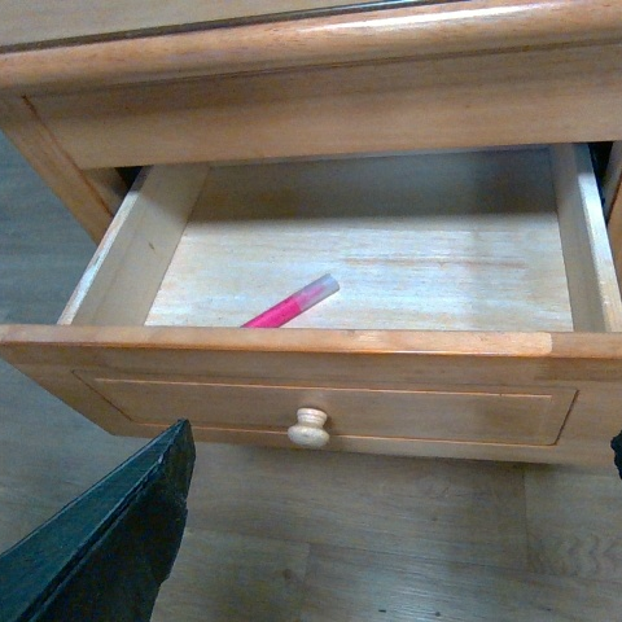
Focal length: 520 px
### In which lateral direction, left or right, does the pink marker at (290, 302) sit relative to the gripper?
left

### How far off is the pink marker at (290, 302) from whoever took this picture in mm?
384mm

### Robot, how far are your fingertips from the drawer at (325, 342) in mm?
147mm

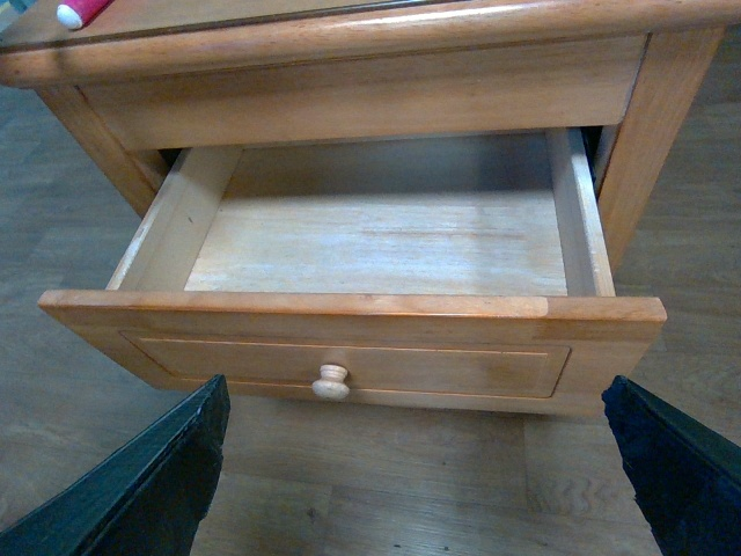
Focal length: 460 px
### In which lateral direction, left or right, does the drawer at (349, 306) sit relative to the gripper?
left

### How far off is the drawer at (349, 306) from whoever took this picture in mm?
245mm

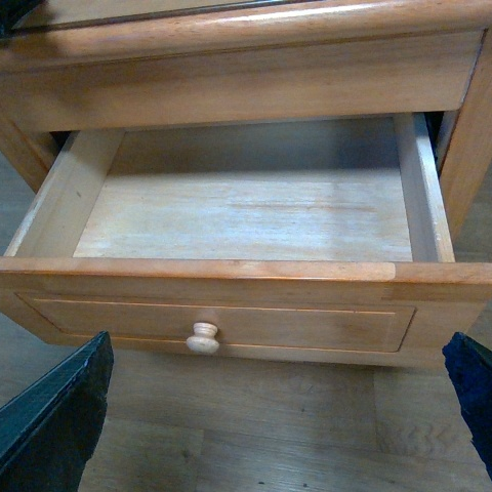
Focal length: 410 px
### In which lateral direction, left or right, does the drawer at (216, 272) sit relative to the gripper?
left

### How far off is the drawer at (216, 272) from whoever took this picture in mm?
245mm

